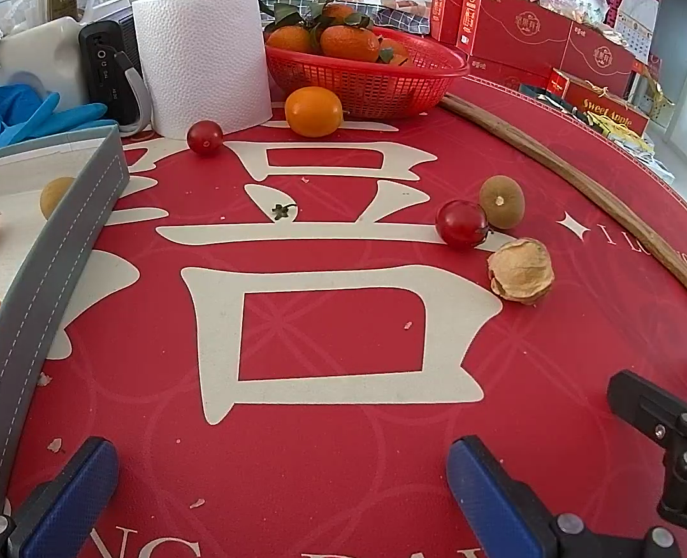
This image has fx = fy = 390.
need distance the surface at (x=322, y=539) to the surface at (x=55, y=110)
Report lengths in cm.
31.4
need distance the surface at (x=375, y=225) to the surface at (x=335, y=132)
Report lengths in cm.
10.2
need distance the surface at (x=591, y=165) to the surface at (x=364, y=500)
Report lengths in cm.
35.2
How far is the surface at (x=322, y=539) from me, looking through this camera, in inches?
3.6
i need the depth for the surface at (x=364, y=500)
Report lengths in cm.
10.1
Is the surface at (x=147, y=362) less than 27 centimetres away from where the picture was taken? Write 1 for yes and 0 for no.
1
